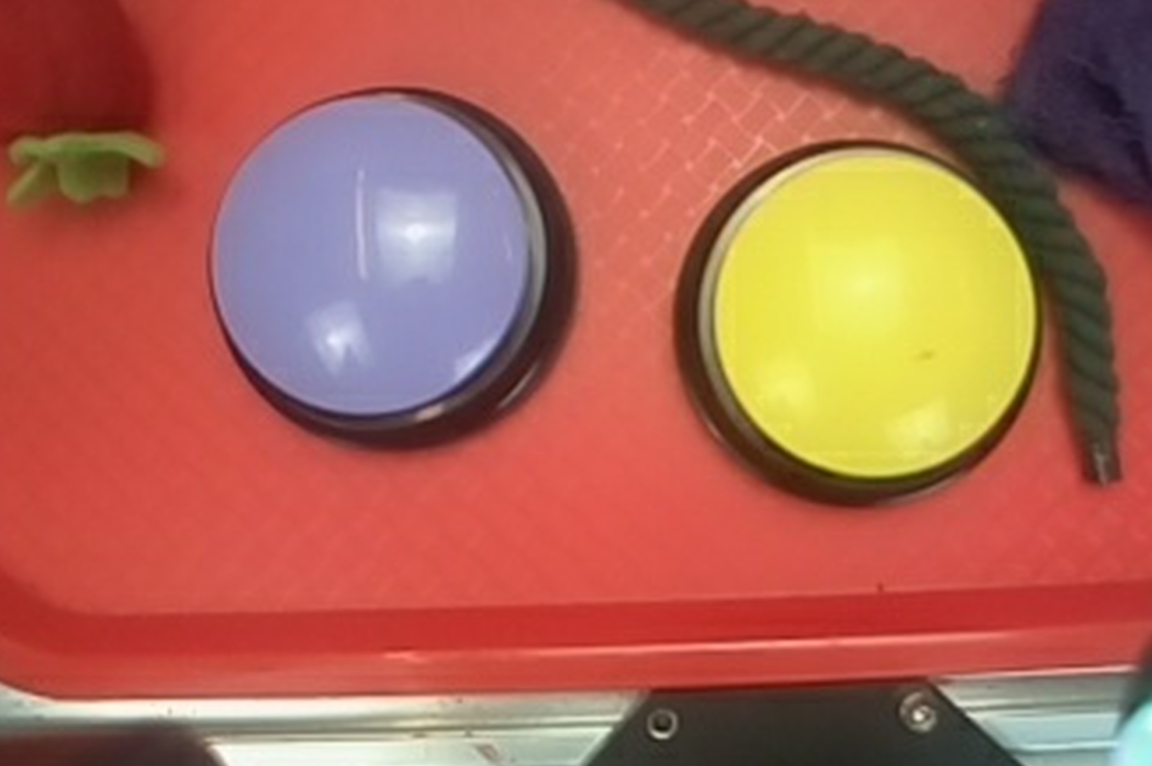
**Question:** Not the length, the width: how wide is the yellow button near (870, 320) in inches? Digits only.
**Answer:** 3.2

**Question:** width of the purple button near (383, 257) in inches? Digits only.
**Answer:** 3.1

**Question:** What depth would a depth sensor at the camera report for the yellow button near (870, 320) in inches? Digits only.
**Answer:** 10.0

**Question:** Between the plush strawberry near (33, 54) and the red tray near (691, 578), what's the distance in inches? Digits only.
**Answer:** 7.7

